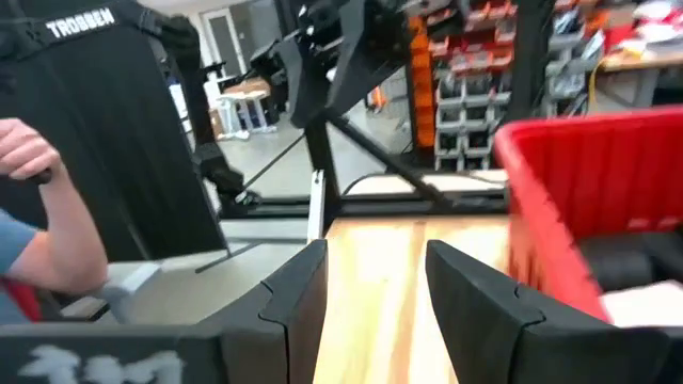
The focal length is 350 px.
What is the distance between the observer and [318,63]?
0.952ft

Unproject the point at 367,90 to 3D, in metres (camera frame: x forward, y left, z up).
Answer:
(0.246, -0.017, 0.074)

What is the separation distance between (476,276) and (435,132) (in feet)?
7.508

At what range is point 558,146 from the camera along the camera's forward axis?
403mm

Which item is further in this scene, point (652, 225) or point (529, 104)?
point (529, 104)

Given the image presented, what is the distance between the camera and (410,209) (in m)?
0.655

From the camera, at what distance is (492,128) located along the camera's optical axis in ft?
6.770

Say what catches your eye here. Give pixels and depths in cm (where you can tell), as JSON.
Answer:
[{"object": "bin", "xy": [598, 181], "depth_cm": 41.0}, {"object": "black panel", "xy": [108, 118]}]

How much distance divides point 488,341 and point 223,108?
4.861 m

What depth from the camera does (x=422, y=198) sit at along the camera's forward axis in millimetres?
662

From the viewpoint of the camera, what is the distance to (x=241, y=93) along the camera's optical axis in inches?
177.97

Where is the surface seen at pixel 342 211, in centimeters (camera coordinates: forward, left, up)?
(70.7, 0.2, -3.8)

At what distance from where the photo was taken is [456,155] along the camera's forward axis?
2179 mm

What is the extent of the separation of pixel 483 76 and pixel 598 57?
0.540 m

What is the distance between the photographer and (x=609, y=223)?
1.400ft

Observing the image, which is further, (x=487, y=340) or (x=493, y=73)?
(x=493, y=73)

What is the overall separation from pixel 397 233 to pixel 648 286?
349mm

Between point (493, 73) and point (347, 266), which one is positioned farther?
point (493, 73)
